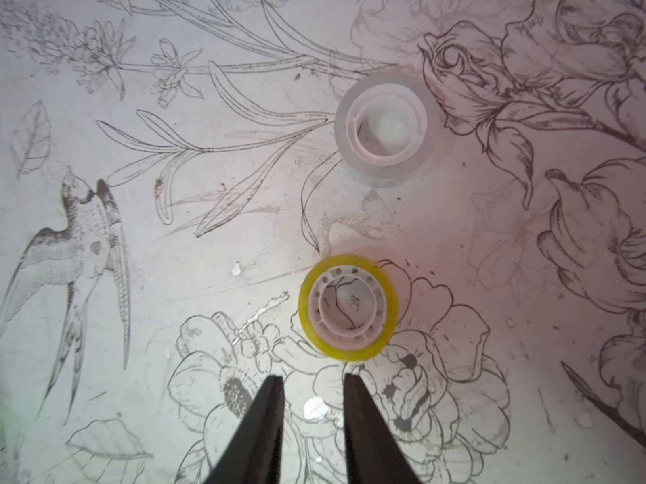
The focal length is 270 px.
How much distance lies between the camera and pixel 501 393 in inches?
5.11

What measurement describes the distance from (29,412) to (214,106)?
21.4 centimetres

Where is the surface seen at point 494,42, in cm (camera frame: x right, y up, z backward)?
(8.4, 9.1, -13.5)

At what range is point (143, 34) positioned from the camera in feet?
0.54

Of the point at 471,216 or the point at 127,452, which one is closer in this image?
the point at 471,216

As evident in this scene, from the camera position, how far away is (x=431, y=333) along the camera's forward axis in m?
0.14

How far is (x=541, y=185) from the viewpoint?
5.13 inches

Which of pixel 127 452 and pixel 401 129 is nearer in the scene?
pixel 401 129

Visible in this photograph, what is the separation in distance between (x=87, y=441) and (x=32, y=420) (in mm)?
42

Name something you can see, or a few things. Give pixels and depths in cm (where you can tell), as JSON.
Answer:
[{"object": "counter", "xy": [57, 335], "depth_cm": 16.5}, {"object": "yellow roll", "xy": [347, 353], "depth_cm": 12.3}, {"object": "clear roll", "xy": [340, 125]}]

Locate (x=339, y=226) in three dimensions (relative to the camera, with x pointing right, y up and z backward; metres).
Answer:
(0.008, 0.008, -0.143)

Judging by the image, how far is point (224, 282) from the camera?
15.1 cm

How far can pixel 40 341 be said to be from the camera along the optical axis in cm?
16.7

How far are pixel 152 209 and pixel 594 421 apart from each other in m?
0.24

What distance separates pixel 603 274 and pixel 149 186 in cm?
23.6

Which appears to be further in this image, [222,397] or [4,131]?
[4,131]

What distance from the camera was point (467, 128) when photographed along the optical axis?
135mm

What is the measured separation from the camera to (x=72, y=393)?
162 mm
